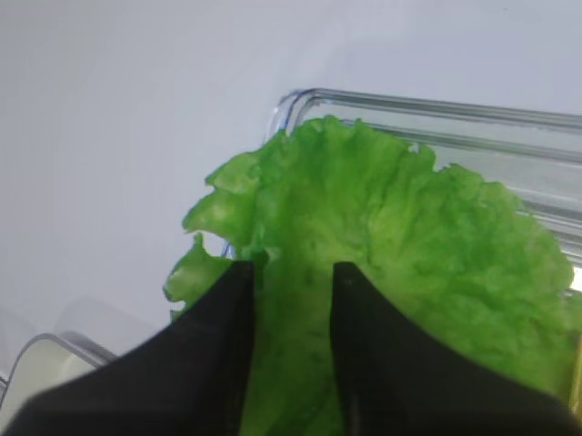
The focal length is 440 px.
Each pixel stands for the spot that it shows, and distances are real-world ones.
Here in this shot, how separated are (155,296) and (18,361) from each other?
92mm

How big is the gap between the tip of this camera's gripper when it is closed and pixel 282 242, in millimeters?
18

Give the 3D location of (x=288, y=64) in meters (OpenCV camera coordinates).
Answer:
(-0.003, -0.080, 0.255)

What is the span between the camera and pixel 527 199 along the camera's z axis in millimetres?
151

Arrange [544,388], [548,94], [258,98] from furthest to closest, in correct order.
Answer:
1. [258,98]
2. [548,94]
3. [544,388]

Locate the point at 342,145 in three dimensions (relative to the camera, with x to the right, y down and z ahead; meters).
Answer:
(0.017, -0.020, 0.149)

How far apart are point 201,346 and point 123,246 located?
22.9cm

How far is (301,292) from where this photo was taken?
132mm

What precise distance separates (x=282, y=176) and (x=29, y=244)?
0.278 m

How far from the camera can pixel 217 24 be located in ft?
0.962

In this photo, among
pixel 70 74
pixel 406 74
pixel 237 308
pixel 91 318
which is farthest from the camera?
pixel 70 74

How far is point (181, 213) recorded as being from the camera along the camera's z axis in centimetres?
26.6

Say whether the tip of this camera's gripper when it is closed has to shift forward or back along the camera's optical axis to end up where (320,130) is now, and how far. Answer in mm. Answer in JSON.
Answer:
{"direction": "forward", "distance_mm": 24}

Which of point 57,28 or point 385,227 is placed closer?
point 385,227

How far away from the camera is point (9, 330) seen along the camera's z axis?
32.1cm

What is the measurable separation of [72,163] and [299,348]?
27.9cm

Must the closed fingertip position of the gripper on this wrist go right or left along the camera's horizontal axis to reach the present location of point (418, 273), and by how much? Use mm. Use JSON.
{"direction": "right", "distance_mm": 43}

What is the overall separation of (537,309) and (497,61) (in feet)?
0.367

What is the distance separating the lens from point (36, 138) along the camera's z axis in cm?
36.8

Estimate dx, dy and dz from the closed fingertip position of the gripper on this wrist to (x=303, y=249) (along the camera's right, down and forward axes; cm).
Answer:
(0.4, -1.1, 1.7)

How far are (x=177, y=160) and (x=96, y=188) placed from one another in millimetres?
74

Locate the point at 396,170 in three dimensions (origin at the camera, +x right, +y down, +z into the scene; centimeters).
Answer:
(3.6, -1.2, 15.6)

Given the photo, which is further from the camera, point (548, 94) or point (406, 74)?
point (406, 74)

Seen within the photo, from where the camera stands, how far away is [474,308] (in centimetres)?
14.4

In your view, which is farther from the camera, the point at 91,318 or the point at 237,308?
the point at 91,318

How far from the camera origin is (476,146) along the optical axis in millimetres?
151

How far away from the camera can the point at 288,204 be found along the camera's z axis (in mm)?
139
